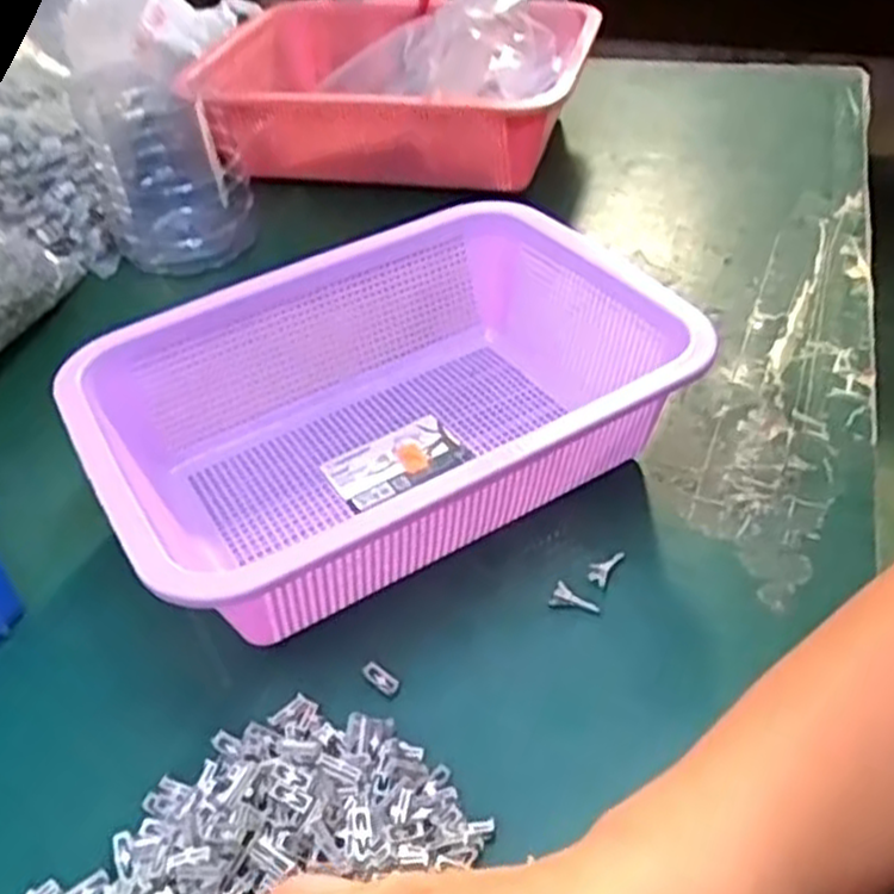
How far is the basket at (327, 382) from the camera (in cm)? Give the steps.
Edges: (143, 586), (700, 310)
Real span ≈ 29.6 cm
Apparent span = √((700 − 143)² + (586 − 310)²) = 622 px
Focal length ≈ 900 px
Distance = focal length × real span ÷ apparent span = 900 × 29.6 ÷ 622 = 42.8 cm
